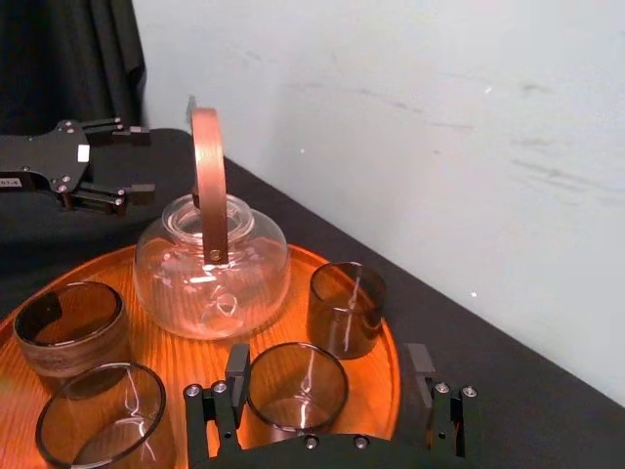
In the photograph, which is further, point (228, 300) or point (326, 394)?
point (228, 300)

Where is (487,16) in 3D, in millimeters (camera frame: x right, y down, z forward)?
(145, -188, 320)

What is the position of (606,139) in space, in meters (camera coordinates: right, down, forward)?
(0.218, -0.075, 0.284)

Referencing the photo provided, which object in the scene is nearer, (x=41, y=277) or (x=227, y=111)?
(x=41, y=277)

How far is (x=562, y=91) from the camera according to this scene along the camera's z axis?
0.295 meters

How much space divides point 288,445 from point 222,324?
204mm

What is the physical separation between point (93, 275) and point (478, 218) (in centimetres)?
39.6

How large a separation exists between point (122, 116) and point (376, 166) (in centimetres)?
75.2

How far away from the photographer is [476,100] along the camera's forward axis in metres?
0.348

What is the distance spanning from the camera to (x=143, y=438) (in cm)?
20.3

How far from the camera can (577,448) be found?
283mm

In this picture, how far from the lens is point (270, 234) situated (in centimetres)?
35.8

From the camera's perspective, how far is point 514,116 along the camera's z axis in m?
0.328

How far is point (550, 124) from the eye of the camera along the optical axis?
309 millimetres

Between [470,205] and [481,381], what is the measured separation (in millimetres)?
166

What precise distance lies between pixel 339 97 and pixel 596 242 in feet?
1.030

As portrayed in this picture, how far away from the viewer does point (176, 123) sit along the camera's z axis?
2.841ft

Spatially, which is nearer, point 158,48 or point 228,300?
point 228,300

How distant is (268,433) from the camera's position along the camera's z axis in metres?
0.219

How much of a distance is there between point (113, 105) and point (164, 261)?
0.774m

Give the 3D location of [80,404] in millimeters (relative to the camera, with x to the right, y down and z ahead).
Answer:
(-147, 103, 239)

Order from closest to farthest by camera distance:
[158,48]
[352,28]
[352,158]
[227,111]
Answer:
[352,28] < [352,158] < [227,111] < [158,48]

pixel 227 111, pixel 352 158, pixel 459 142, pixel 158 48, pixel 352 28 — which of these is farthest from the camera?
pixel 158 48
